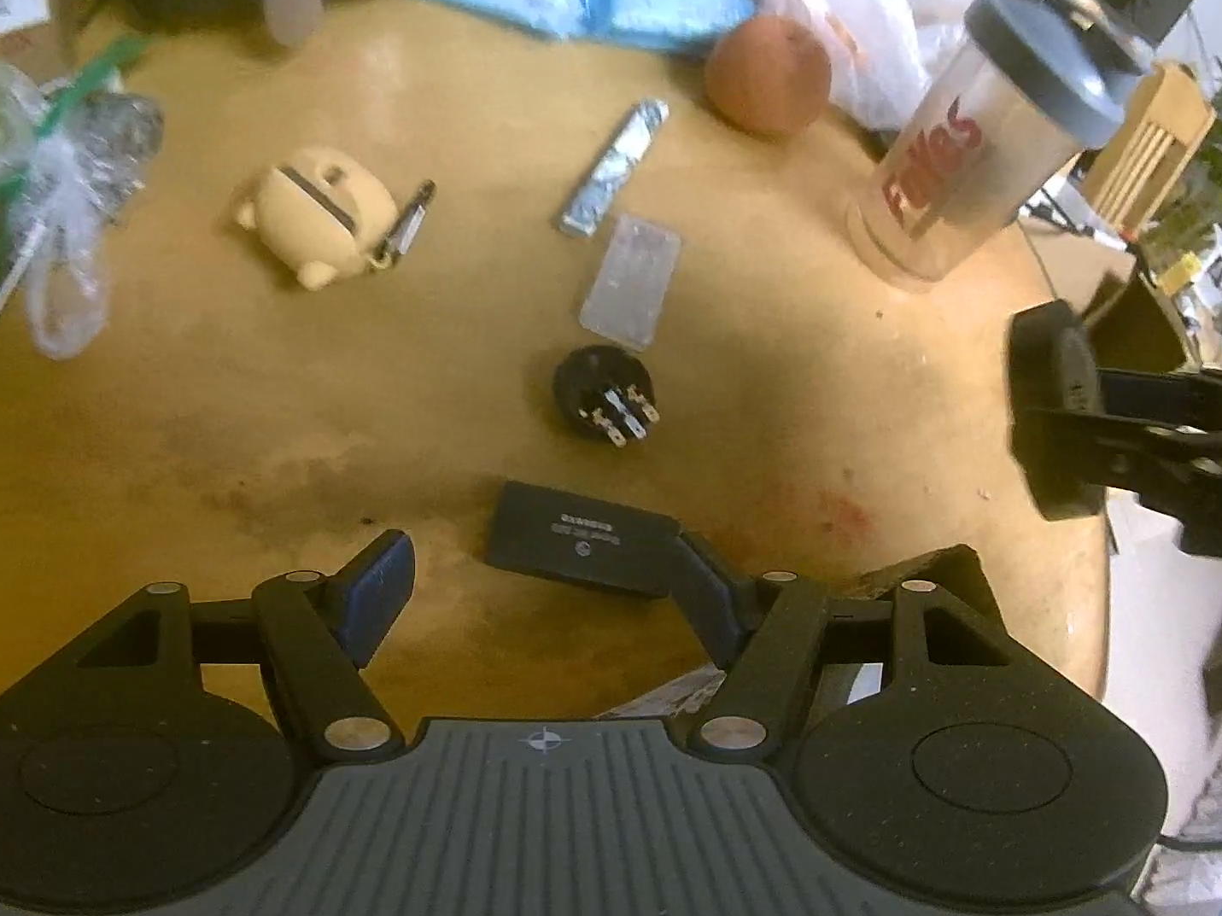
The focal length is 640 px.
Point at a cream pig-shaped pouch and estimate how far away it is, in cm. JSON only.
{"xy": [318, 211], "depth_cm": 23.8}
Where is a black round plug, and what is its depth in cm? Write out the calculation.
Position in the image: (604, 398)
Edges: (586, 346), (623, 446)
Size in pixels = sqrt((623 - 586)^2 + (446 - 346)^2) = 107 px
Physical size: about 4.3 cm
Distance from the camera = focal length * physical size / size in pixels = 640 * 4.3 / 107 = 25.7 cm
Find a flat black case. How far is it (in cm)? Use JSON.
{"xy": [579, 539], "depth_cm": 22.5}
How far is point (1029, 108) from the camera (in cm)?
19.0
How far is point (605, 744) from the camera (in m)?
0.059
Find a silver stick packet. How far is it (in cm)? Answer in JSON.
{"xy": [613, 169], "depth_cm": 31.1}
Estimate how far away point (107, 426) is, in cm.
22.6
